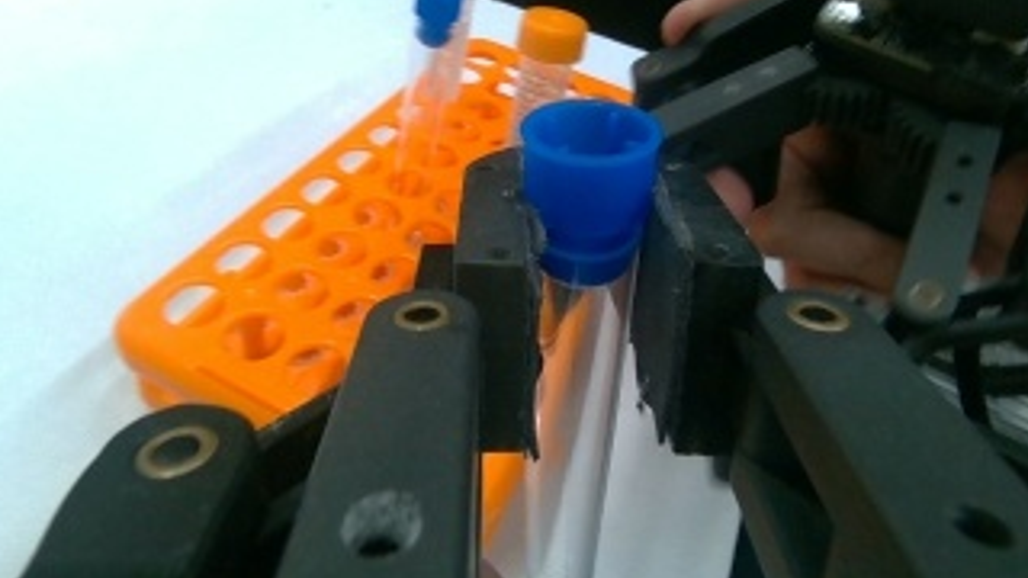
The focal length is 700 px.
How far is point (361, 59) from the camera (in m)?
0.43
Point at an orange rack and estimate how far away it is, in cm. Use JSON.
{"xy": [236, 335], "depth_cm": 20.7}
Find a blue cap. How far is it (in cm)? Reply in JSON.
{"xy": [592, 139], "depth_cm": 10.0}
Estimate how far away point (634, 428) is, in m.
0.26
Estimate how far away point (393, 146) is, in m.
0.29
